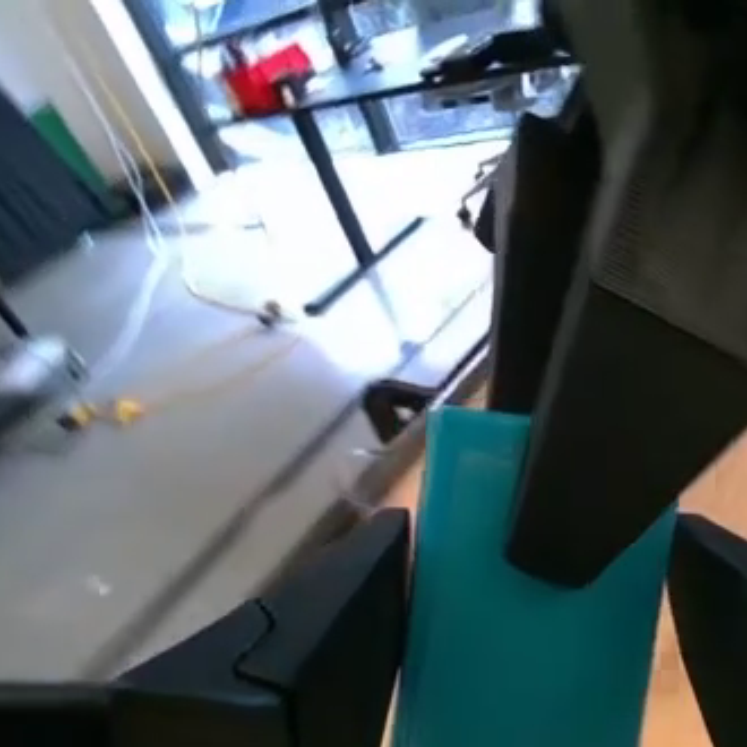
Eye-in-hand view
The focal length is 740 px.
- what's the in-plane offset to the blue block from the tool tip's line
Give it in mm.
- Left 2mm, down 8mm
